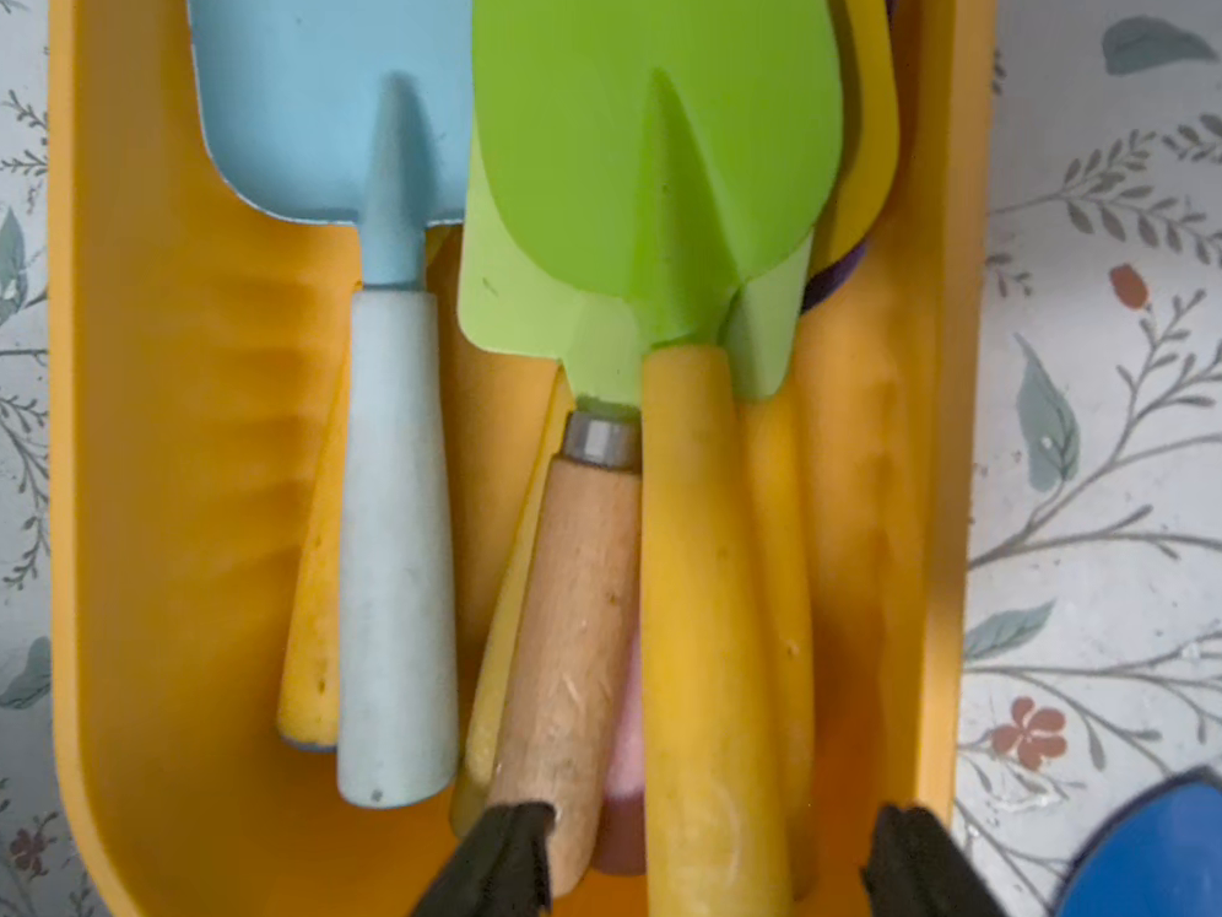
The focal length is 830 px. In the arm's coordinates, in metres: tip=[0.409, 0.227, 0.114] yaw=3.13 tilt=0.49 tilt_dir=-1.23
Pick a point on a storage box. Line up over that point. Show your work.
Storage box: at (136, 296)
Spot straight below the gripper: (766, 695)
Offset right in the picture: about -0.132 m
Offset up in the picture: about 0.064 m
Picture right, in the arm's axes = (cos(yaw), sin(yaw)) = (cos(3.13), sin(3.13)) = (-1.000, 0.012)
Picture up, in the arm's axes = (-sin(yaw), cos(yaw)) = (-0.012, -1.000)
Move = offset right * picture right + offset up * picture up = -0.132 * (-1.000, 0.012) + 0.064 * (-0.012, -1.000) = (0.131, -0.066) m
Goal = tip + move = (0.409, 0.227) + (0.131, -0.066) = (0.540, 0.161) m
Length of the move = sqrt(0.131^2 + (-0.066)^2) = 0.147 m
Lined up to begin with (within 0.02 m)? 0.147 >= 0.02, so no
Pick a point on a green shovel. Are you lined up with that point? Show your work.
Green shovel: at (654, 39)
Spot straight below the gripper: (766, 695)
Offset right in the picture: about -0.025 m
Offset up in the picture: about 0.111 m
Picture right, in the arm's axes = (cos(yaw), sin(yaw)) = (cos(3.13), sin(3.13)) = (-1.000, 0.012)
Picture up, in the arm's axes = (-sin(yaw), cos(yaw)) = (-0.012, -1.000)
Move = offset right * picture right + offset up * picture up = -0.025 * (-1.000, 0.012) + 0.111 * (-0.012, -1.000) = (0.024, -0.111) m
Goal = tip + move = (0.409, 0.227) + (0.024, -0.111) = (0.433, 0.116) m
Length of the move = sqrt(0.024^2 + (-0.111)^2) = 0.114 m
Lined up (within 0.02 m)? 0.114 >= 0.02, so no
